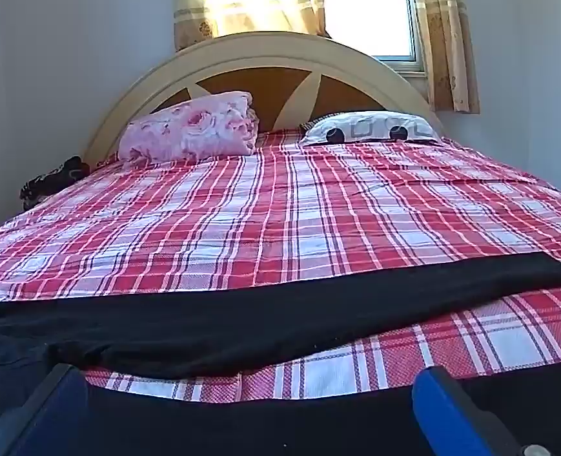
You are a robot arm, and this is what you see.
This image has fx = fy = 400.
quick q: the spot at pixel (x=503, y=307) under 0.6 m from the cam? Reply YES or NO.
YES.
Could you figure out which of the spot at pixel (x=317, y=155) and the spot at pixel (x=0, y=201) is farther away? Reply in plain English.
Of the spot at pixel (x=317, y=155) and the spot at pixel (x=0, y=201), the one sitting further away is the spot at pixel (x=0, y=201).
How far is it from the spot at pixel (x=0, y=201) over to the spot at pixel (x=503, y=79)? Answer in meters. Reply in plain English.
A straight line from the spot at pixel (x=0, y=201) to the spot at pixel (x=503, y=79) would be 2.90 m long.
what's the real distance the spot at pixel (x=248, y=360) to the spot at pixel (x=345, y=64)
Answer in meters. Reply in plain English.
The straight-line distance between the spot at pixel (x=248, y=360) and the spot at pixel (x=345, y=64) is 1.82 m.
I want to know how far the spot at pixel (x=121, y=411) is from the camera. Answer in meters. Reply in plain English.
The distance from the camera to the spot at pixel (x=121, y=411) comes out to 0.27 m.
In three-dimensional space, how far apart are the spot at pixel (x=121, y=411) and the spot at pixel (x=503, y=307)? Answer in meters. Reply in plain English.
The real-world distance between the spot at pixel (x=121, y=411) and the spot at pixel (x=503, y=307) is approximately 0.37 m.
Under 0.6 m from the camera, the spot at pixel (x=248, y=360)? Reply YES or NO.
YES.
